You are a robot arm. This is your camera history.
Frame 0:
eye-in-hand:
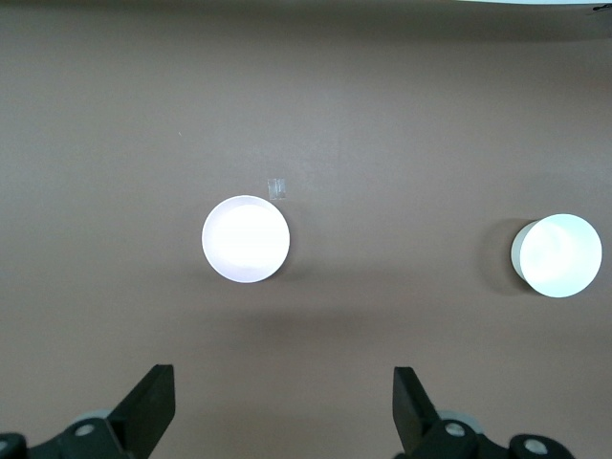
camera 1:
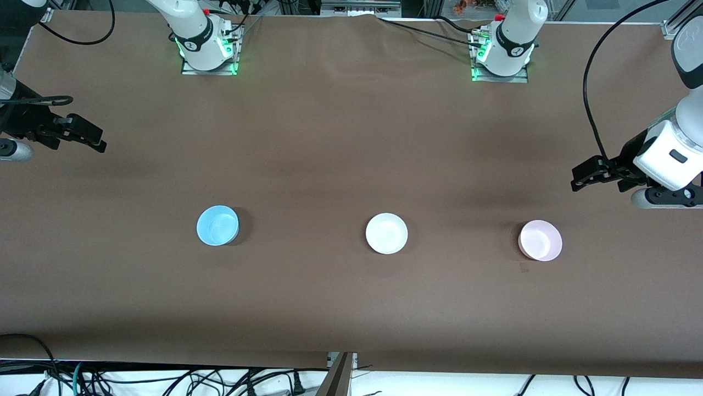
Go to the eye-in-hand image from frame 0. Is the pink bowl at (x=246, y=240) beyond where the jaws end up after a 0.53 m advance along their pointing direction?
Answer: No
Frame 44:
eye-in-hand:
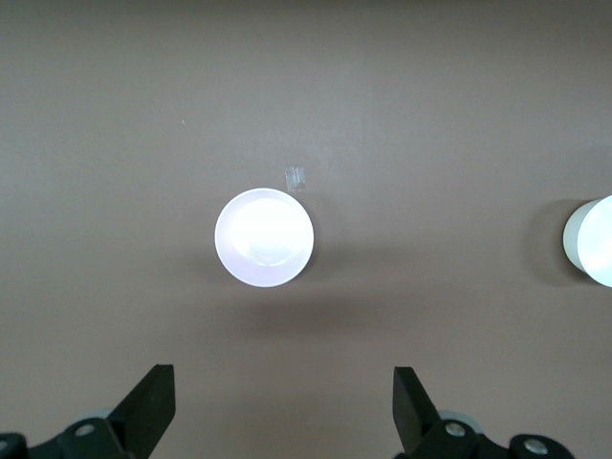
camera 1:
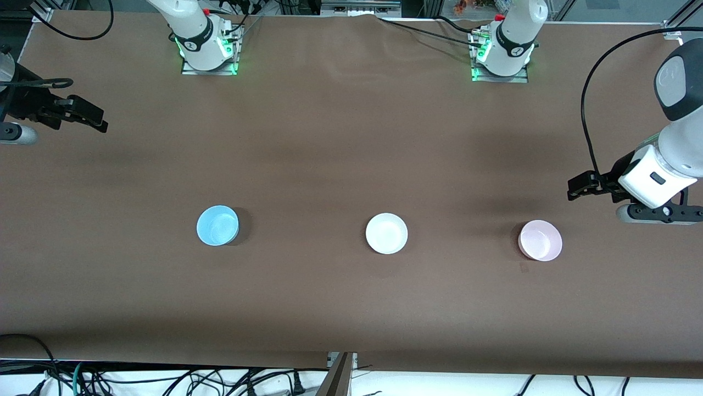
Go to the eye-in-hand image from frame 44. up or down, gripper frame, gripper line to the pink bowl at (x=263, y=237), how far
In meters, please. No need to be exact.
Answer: Up by 0.03 m
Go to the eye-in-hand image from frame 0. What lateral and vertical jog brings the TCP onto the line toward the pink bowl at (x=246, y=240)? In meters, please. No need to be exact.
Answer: Left by 0.08 m, up by 0.02 m
